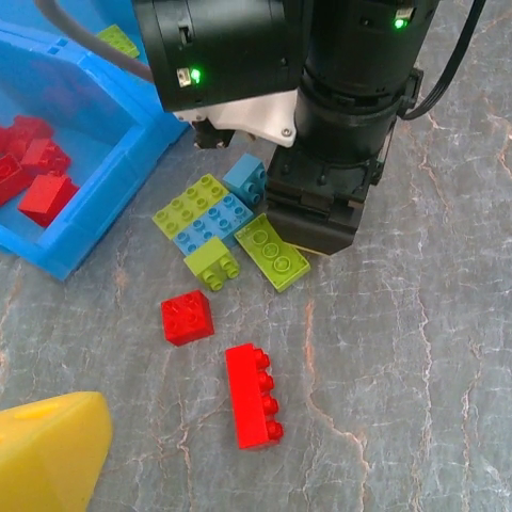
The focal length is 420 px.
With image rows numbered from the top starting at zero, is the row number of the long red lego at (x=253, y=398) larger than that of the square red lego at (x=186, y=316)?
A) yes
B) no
A
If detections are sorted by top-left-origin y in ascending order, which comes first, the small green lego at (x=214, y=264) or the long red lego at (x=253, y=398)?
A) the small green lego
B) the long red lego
A
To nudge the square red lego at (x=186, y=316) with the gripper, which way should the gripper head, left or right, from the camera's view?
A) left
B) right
A
